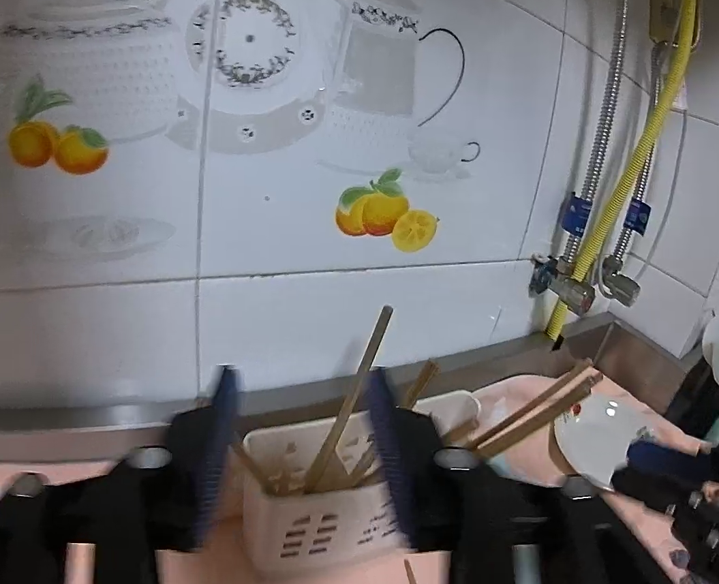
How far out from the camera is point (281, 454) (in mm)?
285

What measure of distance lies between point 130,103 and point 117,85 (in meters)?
0.01

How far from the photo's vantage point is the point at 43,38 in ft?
0.50

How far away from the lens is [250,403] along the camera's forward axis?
0.33 metres

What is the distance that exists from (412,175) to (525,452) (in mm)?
378

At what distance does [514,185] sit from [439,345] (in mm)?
180

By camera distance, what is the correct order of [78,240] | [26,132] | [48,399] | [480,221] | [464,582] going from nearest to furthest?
1. [464,582]
2. [26,132]
3. [78,240]
4. [48,399]
5. [480,221]

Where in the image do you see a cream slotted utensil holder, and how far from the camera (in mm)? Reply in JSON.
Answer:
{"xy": [322, 520], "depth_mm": 252}

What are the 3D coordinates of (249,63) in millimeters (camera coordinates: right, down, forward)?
(-64, -140, 224)

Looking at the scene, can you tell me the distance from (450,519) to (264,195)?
0.24 meters

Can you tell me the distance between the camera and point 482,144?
341mm

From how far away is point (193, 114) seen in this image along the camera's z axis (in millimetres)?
223

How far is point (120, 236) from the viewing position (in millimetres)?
235

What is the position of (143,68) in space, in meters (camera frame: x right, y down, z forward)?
(-0.121, -0.130, 0.194)

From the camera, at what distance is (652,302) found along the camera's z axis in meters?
0.57

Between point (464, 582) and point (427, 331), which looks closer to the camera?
point (464, 582)

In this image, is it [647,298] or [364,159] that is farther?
[647,298]

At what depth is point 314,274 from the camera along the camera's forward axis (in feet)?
1.06

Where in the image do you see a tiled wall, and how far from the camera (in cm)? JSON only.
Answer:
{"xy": [229, 240], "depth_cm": 27.4}
